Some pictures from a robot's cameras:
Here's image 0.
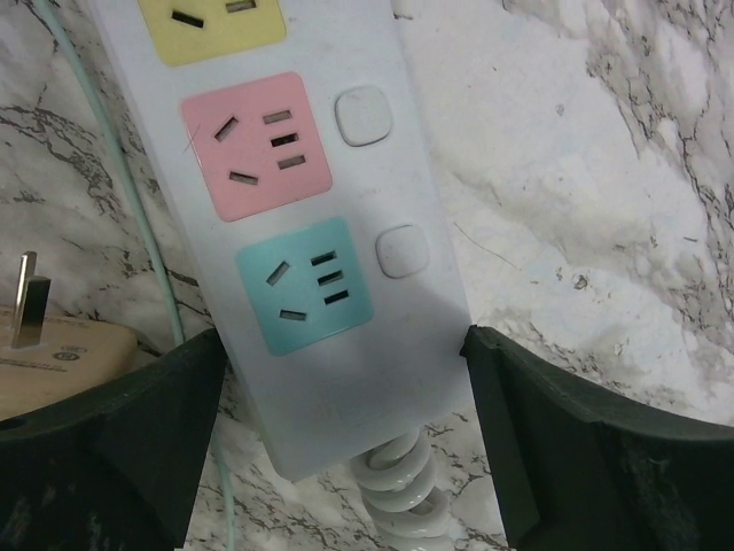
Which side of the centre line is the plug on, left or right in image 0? left
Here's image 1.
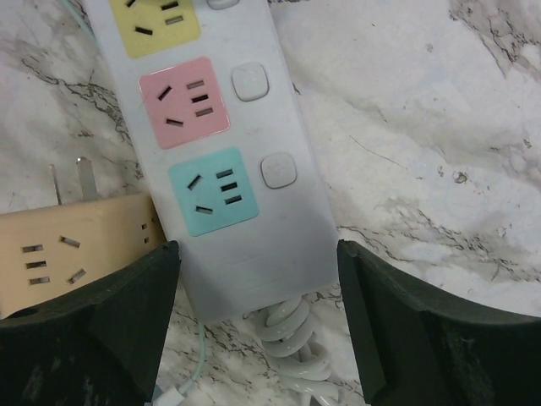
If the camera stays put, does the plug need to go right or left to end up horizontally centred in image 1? right
